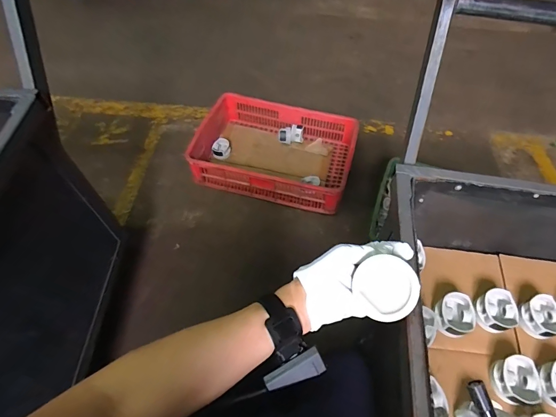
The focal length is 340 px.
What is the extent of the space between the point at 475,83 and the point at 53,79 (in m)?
2.224

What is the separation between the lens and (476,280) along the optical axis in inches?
27.64

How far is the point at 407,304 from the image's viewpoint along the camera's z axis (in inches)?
14.60

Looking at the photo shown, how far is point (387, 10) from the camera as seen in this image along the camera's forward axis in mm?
2233

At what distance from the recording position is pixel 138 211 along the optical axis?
1.281m

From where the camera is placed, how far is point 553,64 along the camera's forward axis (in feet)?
6.707

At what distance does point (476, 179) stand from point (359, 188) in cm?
84.5

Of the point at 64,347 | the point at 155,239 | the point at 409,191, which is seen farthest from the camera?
the point at 155,239

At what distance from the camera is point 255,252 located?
1273 millimetres

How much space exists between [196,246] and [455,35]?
1634 mm

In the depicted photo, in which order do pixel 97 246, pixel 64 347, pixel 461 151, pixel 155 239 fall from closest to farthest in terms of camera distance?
pixel 64 347
pixel 97 246
pixel 155 239
pixel 461 151

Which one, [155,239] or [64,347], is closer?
[64,347]

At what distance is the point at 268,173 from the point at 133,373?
1.072m

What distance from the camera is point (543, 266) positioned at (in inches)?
28.37

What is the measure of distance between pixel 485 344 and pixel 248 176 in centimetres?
91.9

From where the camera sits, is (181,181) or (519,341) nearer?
(519,341)

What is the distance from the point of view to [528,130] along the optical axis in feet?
5.276

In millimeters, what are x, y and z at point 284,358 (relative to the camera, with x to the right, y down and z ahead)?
(8, 167, 379)

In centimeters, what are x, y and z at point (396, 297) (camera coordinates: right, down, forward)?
(13.7, 10.3, 37.6)

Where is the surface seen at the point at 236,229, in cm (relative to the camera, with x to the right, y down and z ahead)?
(-15.0, 8.0, 129.1)

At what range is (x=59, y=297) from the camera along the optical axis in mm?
768

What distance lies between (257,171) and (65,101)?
963 mm

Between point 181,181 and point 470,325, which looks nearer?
point 470,325
